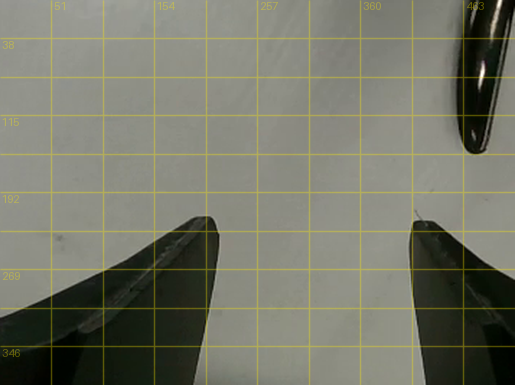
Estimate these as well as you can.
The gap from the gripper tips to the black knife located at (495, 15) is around 10.8 centimetres.
